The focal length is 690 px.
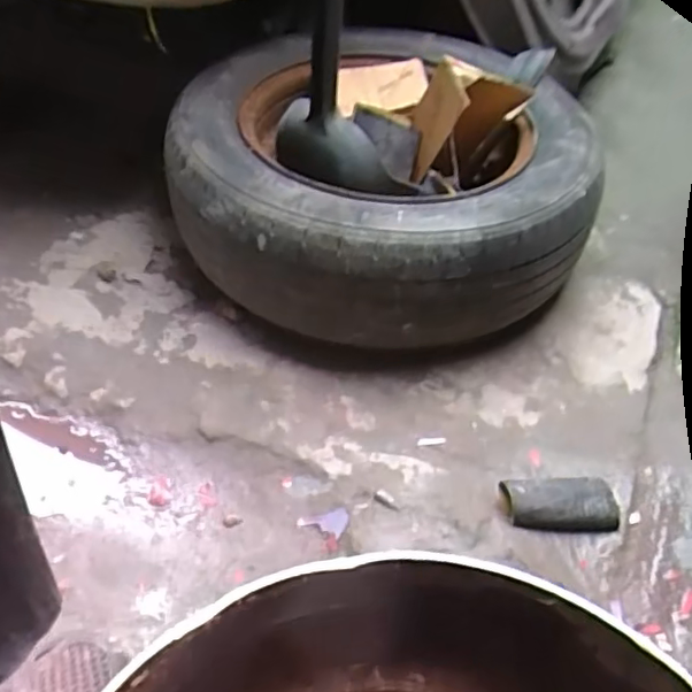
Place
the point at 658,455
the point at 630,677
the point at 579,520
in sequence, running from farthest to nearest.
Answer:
the point at 658,455, the point at 579,520, the point at 630,677

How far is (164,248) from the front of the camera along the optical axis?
1033 mm

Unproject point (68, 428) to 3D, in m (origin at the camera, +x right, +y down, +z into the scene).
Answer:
(-0.321, 0.095, 0.796)

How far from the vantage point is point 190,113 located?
38.36 inches

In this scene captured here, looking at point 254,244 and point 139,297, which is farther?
point 139,297

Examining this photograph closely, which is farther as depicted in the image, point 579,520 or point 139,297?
point 139,297

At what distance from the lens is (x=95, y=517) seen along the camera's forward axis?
72.9 centimetres

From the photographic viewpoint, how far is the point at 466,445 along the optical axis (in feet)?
2.58

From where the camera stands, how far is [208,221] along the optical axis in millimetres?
821

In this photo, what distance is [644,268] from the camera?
1.07 m

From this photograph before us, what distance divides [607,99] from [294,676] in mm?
1450

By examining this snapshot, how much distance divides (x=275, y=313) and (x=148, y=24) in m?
0.47

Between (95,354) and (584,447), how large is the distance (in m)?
0.60

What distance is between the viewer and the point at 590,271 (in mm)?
1050

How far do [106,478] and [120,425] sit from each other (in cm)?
7.0

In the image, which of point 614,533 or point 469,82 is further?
point 469,82

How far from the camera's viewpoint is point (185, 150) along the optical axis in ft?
2.80

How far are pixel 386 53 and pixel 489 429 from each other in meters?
0.65

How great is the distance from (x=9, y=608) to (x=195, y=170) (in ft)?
1.72

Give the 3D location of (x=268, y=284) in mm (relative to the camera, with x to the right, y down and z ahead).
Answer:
(-95, -75, 844)

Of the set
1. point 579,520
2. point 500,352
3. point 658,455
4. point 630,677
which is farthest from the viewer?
point 500,352

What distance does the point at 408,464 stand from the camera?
0.75 m

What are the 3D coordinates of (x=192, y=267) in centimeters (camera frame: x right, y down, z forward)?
(-22.6, -11.6, 101.4)
